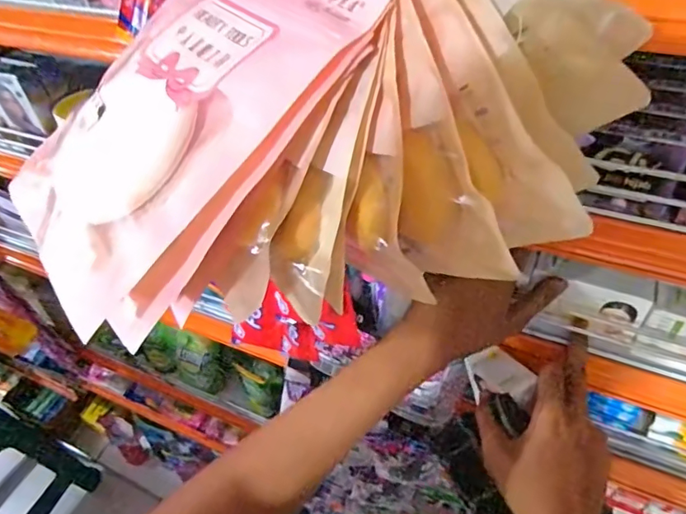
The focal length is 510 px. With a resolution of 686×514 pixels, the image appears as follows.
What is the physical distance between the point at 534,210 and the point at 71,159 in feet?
0.67

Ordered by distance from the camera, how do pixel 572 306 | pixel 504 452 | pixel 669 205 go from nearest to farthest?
pixel 669 205
pixel 504 452
pixel 572 306

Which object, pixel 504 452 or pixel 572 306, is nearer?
pixel 504 452

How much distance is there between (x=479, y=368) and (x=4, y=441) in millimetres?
1223

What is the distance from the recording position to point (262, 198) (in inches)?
8.69

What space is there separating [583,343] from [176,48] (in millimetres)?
401

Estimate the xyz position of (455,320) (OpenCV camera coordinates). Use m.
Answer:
(0.084, 0.048, 0.384)

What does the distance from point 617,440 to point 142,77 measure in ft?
1.89

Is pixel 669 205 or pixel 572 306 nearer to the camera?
pixel 669 205

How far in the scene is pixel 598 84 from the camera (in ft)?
0.80

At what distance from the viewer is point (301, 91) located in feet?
0.59

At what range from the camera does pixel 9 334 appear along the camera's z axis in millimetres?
1018

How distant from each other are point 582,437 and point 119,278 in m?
0.35

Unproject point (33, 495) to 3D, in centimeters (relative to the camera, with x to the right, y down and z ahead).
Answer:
(-95.3, 73.3, 149.7)

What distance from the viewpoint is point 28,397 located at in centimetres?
147.3

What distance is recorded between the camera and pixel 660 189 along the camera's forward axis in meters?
0.33

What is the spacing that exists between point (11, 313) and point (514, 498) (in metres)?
1.00

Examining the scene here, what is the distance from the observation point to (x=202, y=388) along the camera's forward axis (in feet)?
3.28

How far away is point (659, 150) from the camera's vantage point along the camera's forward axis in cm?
32.0

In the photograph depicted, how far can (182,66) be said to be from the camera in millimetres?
208

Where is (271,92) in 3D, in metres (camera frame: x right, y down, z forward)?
(-0.026, -0.060, 0.184)

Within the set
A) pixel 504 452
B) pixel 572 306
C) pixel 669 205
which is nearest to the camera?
pixel 669 205
